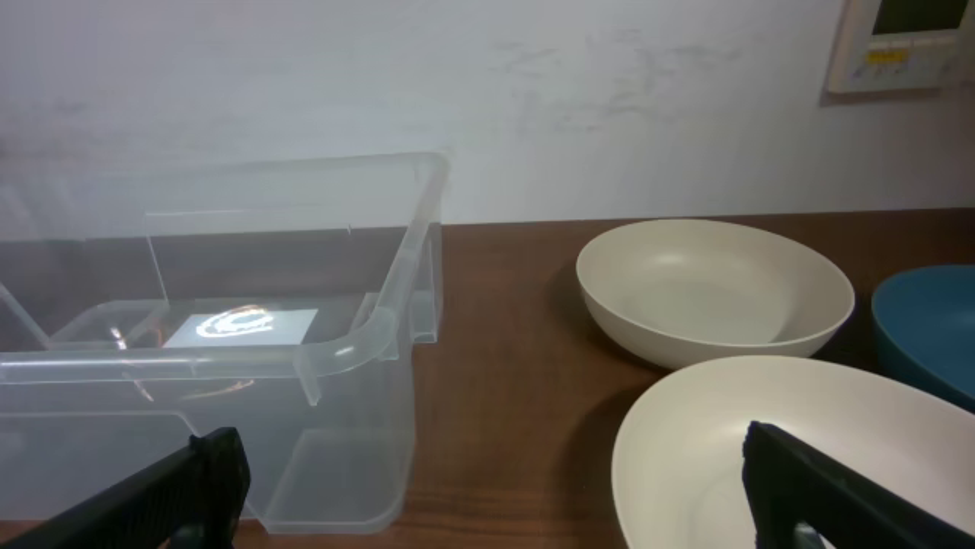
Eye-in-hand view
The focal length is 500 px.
Would shoving the white bowl @ <706, 290> leftward bring it closer to the middle of the picture? -> yes
If this image were split down the middle into two tiles, which tile would lack the part of the blue-rimmed bowl @ <925, 296>, left or right? -> left
Would a gripper starting at the left edge of the image have more or less risk of hitting the blue-rimmed bowl @ <925, 296> than one at the right edge? -> less
